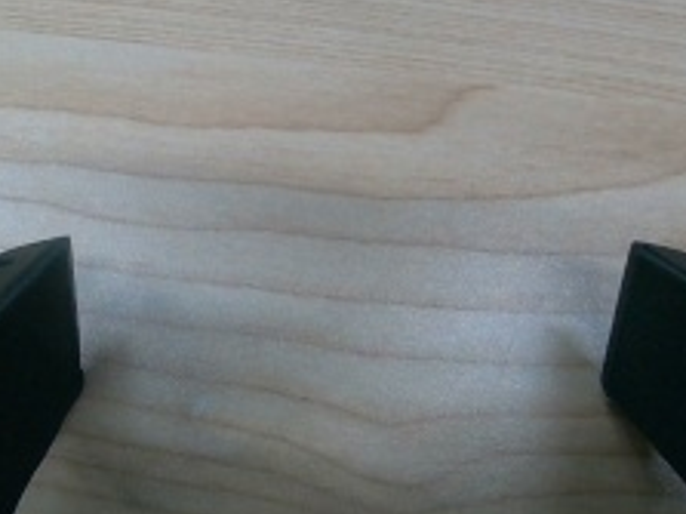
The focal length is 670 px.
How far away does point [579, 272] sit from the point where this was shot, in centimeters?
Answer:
I'd estimate 11.9cm.
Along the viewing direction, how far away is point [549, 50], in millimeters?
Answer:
It's roughly 140mm from the lens.
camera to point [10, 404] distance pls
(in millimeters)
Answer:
Point [10, 404] sits about 72mm away.
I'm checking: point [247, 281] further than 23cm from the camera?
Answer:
no
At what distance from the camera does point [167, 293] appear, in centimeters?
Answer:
That's 11.1cm.
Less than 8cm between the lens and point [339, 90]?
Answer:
no
